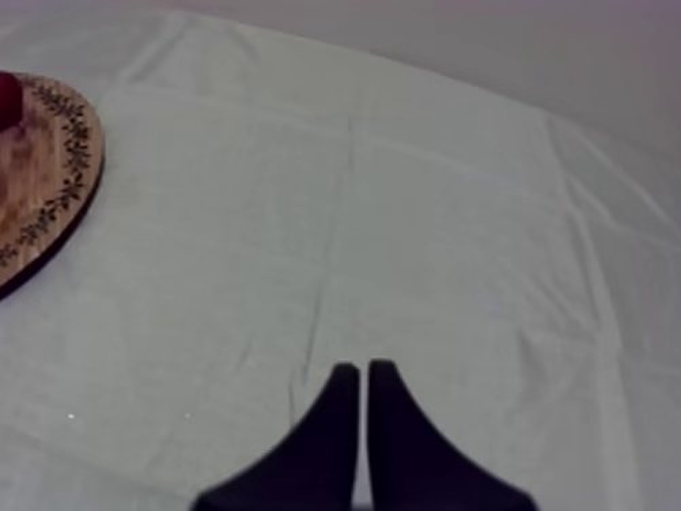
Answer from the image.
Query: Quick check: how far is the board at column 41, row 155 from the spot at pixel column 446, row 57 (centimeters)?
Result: 46 cm
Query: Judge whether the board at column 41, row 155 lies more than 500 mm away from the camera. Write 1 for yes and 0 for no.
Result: 0
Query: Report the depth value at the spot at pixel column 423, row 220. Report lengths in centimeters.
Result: 41 cm
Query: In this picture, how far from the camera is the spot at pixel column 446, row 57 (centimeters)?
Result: 59 cm
